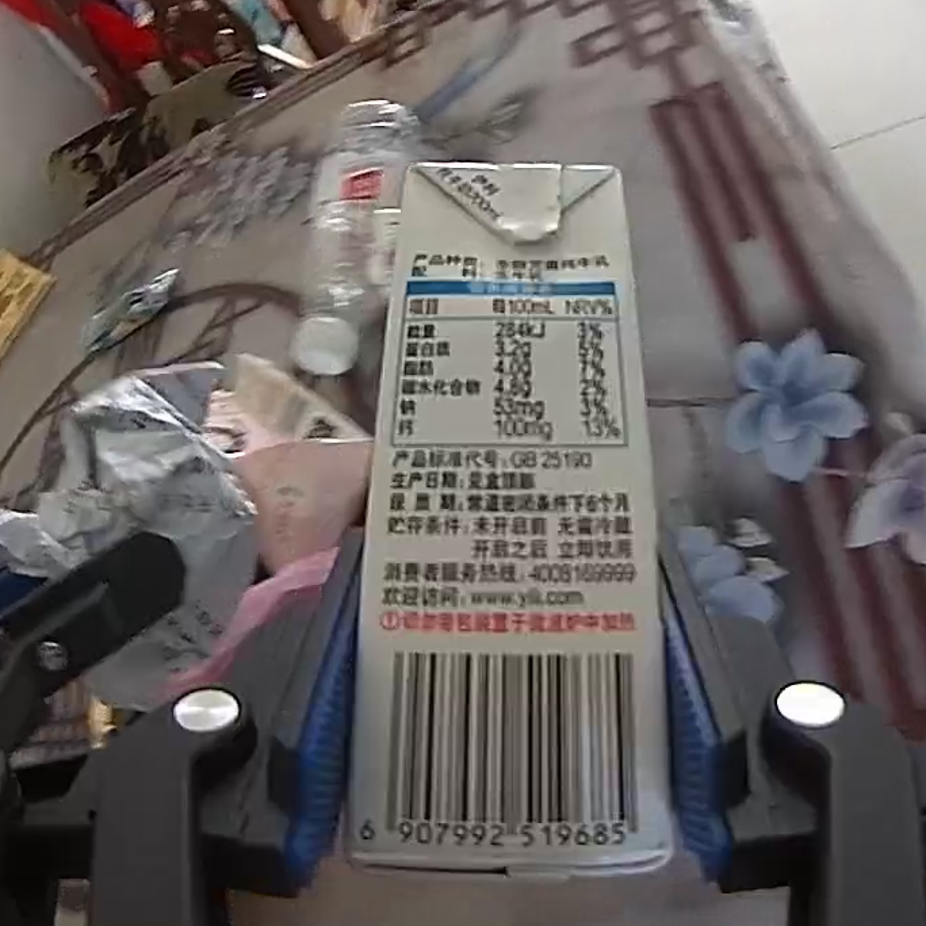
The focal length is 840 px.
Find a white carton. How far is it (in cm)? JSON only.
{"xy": [511, 654], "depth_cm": 9.6}
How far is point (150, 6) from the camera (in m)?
1.059
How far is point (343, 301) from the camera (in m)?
0.448
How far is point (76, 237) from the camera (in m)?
0.788
